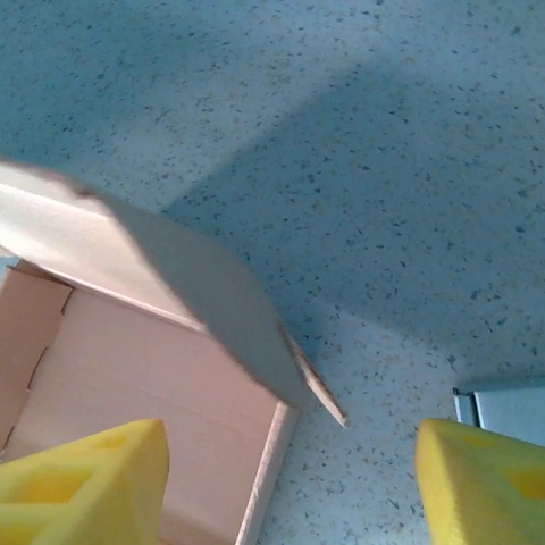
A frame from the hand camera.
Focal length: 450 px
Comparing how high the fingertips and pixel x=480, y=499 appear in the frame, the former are higher.
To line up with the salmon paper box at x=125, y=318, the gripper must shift left.
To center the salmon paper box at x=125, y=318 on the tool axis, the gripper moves 88 mm left and 54 mm down.
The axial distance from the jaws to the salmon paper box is 137 mm.
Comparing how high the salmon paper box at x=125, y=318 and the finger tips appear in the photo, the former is higher.
